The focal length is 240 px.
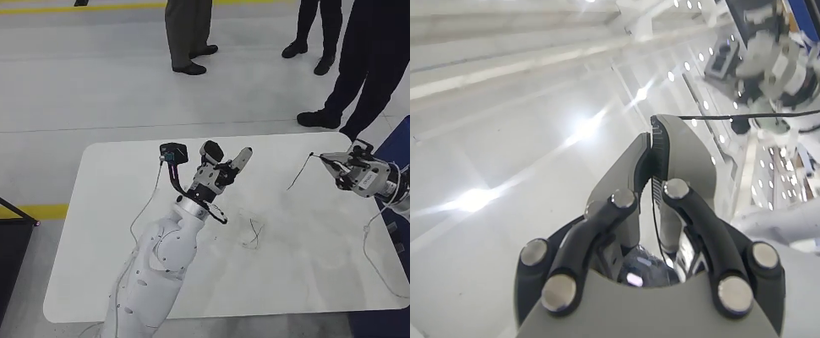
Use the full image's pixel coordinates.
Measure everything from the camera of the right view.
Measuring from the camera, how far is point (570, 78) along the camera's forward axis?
429.6 centimetres

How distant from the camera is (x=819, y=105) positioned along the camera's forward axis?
0.863 feet

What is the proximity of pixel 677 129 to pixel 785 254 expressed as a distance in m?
0.50

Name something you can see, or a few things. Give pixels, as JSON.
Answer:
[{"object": "zip tie", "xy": [707, 118]}]

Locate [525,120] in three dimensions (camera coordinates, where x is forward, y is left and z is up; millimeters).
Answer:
(3885, 1391, 782)

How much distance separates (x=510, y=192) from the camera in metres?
3.84

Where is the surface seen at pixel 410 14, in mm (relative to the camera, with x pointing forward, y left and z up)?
(2611, 2395, 1770)

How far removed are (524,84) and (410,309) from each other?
3.37m

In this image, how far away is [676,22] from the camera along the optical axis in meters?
5.91

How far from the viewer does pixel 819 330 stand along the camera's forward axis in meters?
0.35

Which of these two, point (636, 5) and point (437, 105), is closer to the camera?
point (437, 105)

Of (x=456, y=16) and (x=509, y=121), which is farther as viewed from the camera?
(x=509, y=121)

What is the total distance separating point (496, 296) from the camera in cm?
381.9

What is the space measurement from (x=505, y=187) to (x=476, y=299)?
1579 mm

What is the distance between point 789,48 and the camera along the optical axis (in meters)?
0.23

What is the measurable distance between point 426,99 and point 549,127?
168.3 cm

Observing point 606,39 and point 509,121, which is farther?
point 606,39

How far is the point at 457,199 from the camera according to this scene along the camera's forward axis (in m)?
3.47
